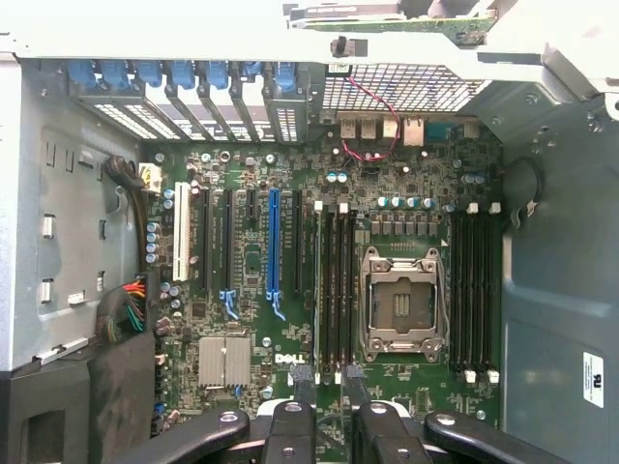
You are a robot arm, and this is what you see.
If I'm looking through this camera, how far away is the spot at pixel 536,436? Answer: 29.4 centimeters
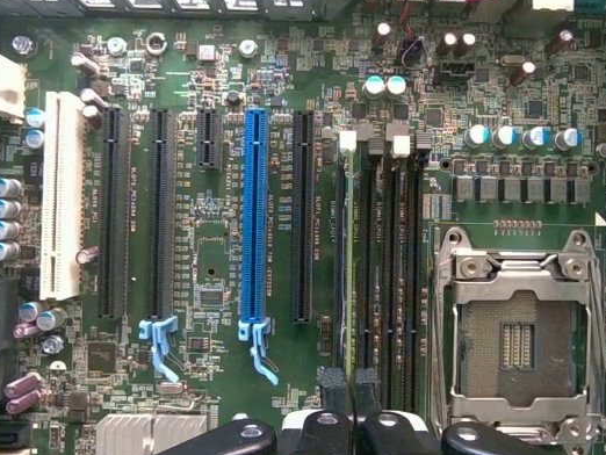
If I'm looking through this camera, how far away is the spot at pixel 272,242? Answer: 20.4 centimeters
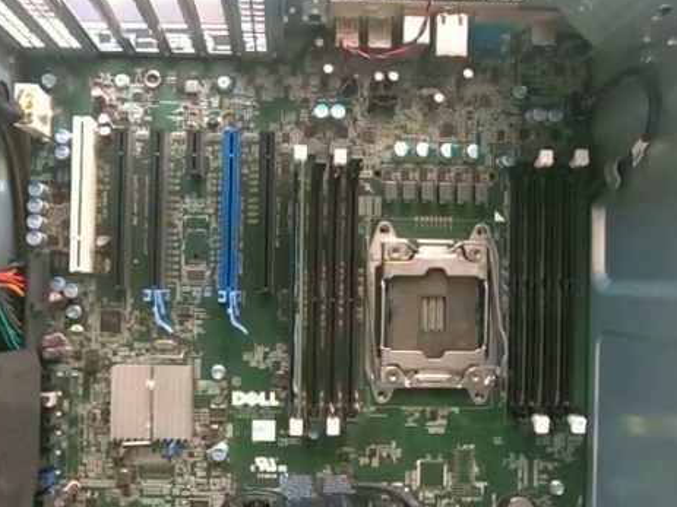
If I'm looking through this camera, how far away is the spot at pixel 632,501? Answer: 30.1 centimeters
